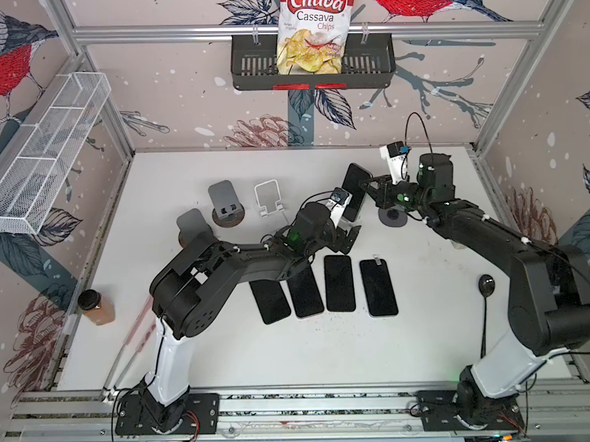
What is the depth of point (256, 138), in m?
1.26
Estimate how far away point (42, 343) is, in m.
0.85
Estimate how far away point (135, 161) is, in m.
1.24
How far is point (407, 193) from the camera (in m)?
0.80
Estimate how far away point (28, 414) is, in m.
0.76
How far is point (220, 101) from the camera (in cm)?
114.2
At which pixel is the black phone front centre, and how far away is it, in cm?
(376, 278), 97.6 cm
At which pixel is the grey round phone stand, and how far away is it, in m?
(395, 220), 1.058 m
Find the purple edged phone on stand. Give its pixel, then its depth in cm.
(306, 300), 90.2 cm
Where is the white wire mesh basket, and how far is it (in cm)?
(18, 198), 71.5 cm
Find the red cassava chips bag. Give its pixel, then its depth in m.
(311, 40), 0.880 m
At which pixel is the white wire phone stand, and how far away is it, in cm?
(268, 194), 99.7 cm
